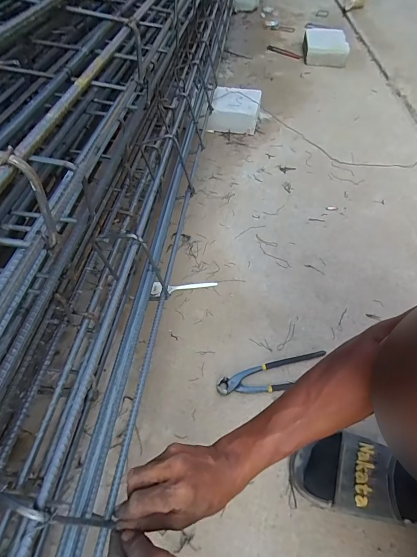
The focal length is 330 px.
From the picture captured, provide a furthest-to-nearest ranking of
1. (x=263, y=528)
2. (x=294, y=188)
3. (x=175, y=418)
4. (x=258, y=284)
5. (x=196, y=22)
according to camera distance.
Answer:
(x=196, y=22) > (x=294, y=188) > (x=258, y=284) > (x=175, y=418) > (x=263, y=528)

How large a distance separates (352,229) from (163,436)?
65.7 cm

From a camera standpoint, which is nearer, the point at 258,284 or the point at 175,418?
the point at 175,418

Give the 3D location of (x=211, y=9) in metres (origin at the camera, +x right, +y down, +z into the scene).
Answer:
(0.011, -1.145, 1.390)

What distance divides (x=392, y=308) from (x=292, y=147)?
2.054 feet

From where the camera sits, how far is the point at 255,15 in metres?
1.992

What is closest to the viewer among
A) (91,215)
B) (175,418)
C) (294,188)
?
(91,215)

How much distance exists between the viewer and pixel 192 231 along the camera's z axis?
810mm

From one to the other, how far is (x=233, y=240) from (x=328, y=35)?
4.306 feet

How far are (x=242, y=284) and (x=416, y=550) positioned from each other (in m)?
0.493

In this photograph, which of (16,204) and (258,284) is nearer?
(16,204)

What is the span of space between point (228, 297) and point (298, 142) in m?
0.674

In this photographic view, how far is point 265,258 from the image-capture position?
0.762m

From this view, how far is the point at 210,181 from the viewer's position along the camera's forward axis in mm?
942

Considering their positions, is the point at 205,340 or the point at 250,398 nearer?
the point at 250,398

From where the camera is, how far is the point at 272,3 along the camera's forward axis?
2.039 metres

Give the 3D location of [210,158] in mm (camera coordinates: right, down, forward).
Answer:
(6, -368, 1004)

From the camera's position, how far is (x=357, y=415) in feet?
1.187

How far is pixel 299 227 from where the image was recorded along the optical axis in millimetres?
830

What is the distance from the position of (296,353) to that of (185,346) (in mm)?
212

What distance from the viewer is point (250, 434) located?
0.373 m

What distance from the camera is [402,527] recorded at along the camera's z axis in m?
0.452

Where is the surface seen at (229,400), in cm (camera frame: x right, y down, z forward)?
(3.6, 21.0, 56.5)
